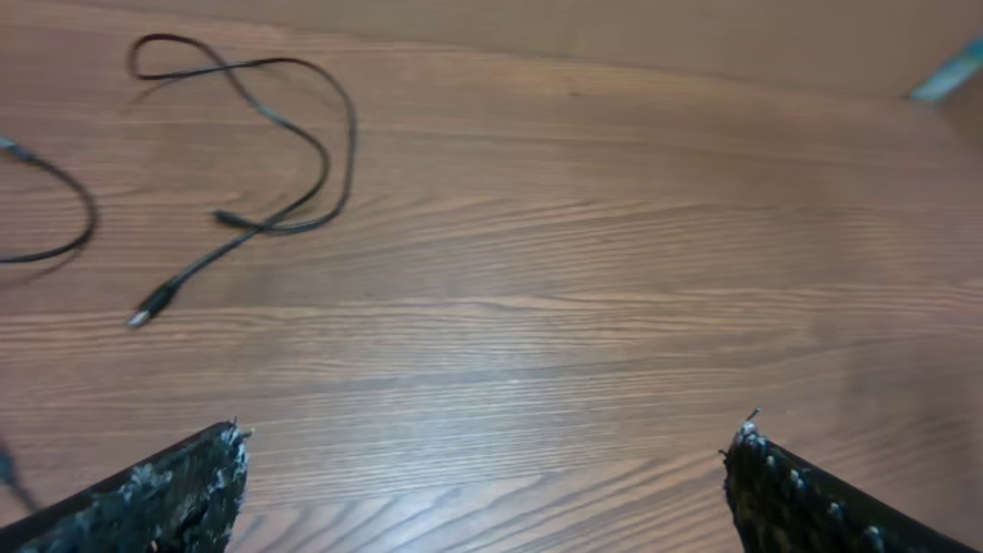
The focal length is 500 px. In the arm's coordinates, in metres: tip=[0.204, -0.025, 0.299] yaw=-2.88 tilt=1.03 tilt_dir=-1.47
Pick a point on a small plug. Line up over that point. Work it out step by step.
Small plug: at (158, 298)
Spot straight below the gripper: (382, 546)
Offset right in the picture ≈ -0.196 m
Offset up in the picture ≈ 0.168 m
Picture right, in the arm's axes = (cos(yaw), sin(yaw)) = (cos(-2.88), sin(-2.88)) = (-0.966, -0.259)
Picture up, in the arm's axes = (-sin(yaw), cos(yaw)) = (0.259, -0.966)
Move = offset right * picture right + offset up * picture up = -0.196 * (-0.966, -0.259) + 0.168 * (0.259, -0.966) = (0.233, -0.112) m
Goal = tip + move = (0.204, -0.025) + (0.233, -0.112) = (0.437, -0.137) m
Distance to move = sqrt(0.233^2 + (-0.112)^2) = 0.259 m
Lined up to begin with (within 0.02 m)? 0.259 >= 0.02, so no
